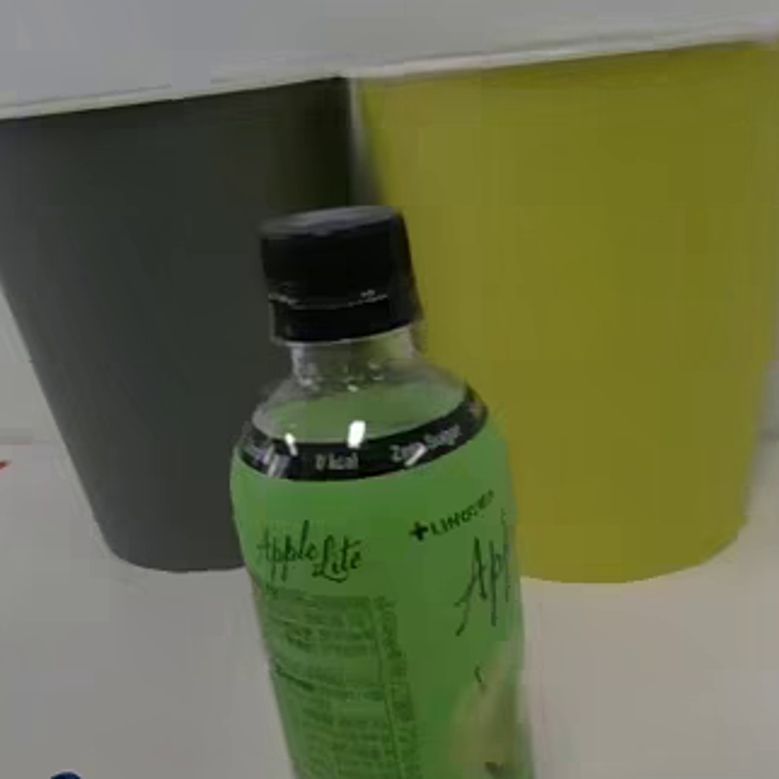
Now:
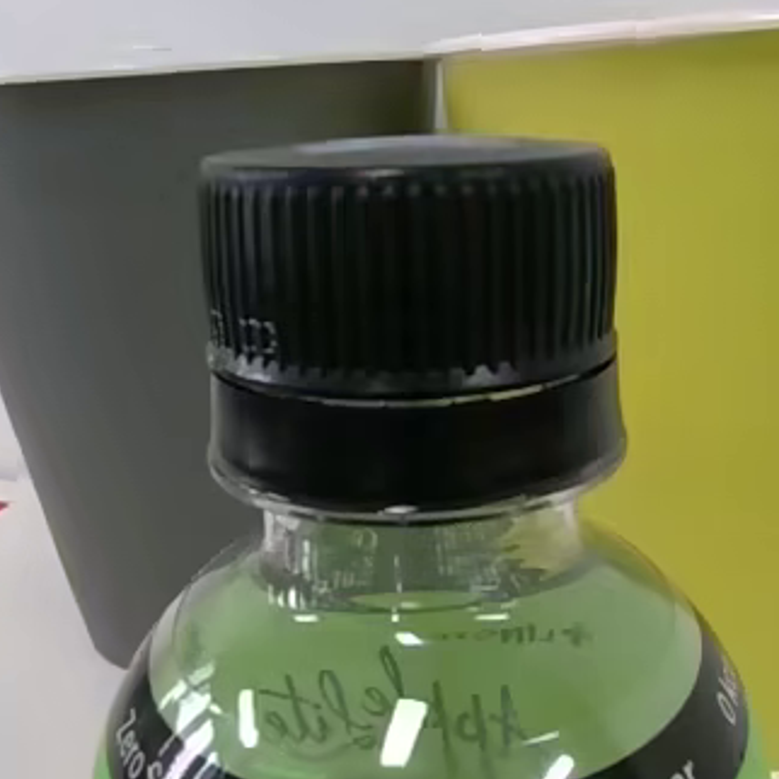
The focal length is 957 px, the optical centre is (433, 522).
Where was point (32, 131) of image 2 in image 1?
[54, 150]
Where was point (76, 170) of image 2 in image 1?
[89, 176]
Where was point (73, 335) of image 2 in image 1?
[90, 300]
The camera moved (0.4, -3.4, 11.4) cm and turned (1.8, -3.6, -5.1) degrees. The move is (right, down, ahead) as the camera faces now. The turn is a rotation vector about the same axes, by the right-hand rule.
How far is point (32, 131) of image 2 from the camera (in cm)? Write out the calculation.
In image 1: (54, 150)
Lens distortion: small
With the camera's turn undone = (54, 150) rotated by (-1.8, 3.6, 5.1) degrees = (158, 163)
Shift in x = 158 − 32 = 126 px
Pixels from centre = 158 − 433 = -275 px
Depth = (focal length × move right − pixels from centre × move ahead) ÷ shift = (957 × 0.4 − (-275) × 11.4) ÷ 126 = (382.8 − (-3135)) ÷ 126 = 3517.8 ÷ 126 = 27.9 cm
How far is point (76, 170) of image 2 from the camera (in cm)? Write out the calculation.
In image 1: (89, 176)
Lens distortion: small
With the camera's turn undone = (89, 176) rotated by (-1.8, 3.6, 5.1) degrees = (188, 190)
Shift in x = 188 − 76 = 112 px
Pixels from centre = 188 − 433 = -245 px
Depth = (focal length × move right − pixels from centre × move ahead) ÷ shift = (957 × 0.4 − (-245) × 11.4) ÷ 112 = (382.8 − (-2793)) ÷ 112 = 3175.8 ÷ 112 = 28.4 cm
